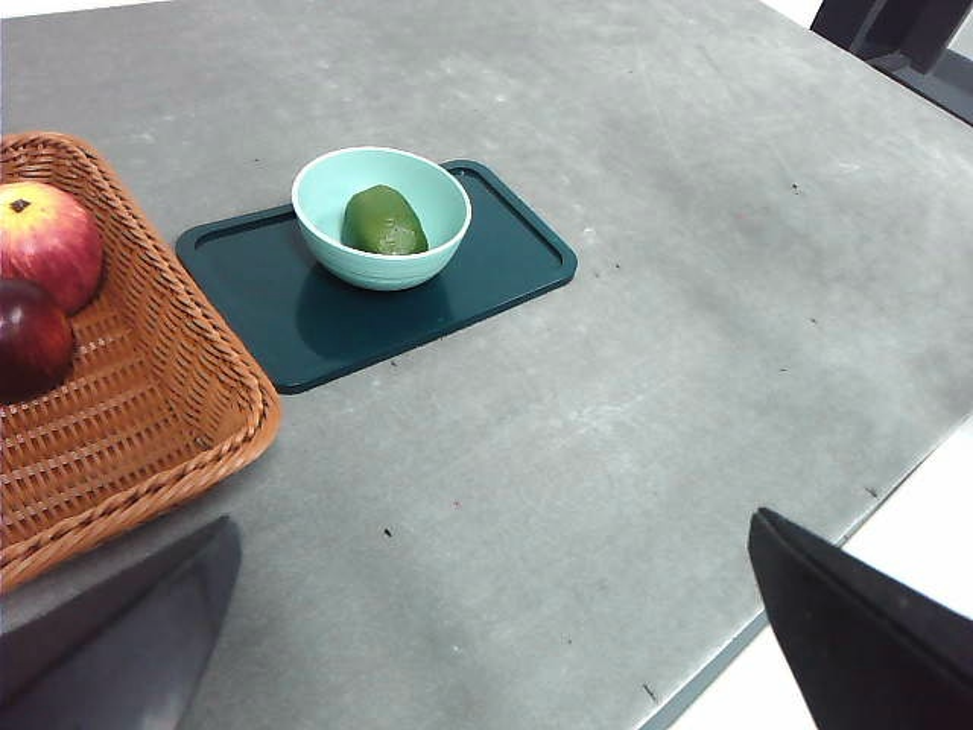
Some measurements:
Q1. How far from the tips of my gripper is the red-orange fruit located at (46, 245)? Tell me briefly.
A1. 15 inches in a straight line.

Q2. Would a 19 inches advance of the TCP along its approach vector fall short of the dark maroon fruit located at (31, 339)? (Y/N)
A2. N

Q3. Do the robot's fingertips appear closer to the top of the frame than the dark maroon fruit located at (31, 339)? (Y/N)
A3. N.

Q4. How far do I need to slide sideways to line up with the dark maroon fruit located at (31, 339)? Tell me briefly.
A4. Roughly 9 inches to the left.

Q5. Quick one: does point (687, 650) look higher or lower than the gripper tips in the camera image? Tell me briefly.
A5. In the camera image, point (687, 650) appears lower than the gripper tips.

